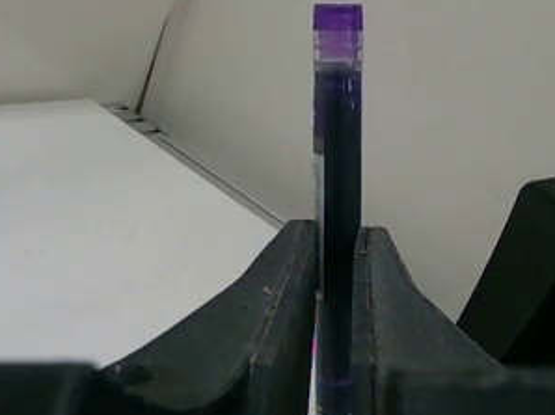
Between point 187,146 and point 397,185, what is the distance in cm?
30.5

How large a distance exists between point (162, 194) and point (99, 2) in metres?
0.248

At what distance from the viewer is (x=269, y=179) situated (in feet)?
3.108

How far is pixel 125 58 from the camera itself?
0.948 meters

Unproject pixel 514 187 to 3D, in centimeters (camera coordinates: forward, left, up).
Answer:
(78.8, -26.4, 2.2)

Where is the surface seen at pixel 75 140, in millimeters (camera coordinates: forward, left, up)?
(816, 218, 74)

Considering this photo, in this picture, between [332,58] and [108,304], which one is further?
[108,304]

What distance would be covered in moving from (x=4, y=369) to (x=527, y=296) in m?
0.159

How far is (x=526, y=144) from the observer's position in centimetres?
77.2

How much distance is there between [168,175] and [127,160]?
0.047 meters

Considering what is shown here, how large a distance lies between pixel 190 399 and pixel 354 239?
7.9cm

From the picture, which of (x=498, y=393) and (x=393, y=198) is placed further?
(x=393, y=198)

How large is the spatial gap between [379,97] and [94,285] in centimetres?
40.4

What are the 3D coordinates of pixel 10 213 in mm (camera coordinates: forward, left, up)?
(657, 229, -4)

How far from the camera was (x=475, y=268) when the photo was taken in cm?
83.2

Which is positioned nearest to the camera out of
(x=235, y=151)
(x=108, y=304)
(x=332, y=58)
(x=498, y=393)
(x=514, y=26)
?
(x=498, y=393)

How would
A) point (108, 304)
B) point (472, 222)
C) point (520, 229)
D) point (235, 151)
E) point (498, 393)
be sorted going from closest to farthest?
point (498, 393), point (520, 229), point (108, 304), point (472, 222), point (235, 151)

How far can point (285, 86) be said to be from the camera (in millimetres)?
906

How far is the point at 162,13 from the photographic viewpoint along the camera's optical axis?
0.951 m

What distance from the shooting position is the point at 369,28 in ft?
2.738

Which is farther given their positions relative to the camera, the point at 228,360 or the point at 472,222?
the point at 472,222

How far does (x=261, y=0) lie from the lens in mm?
896

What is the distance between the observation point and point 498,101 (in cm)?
77.7
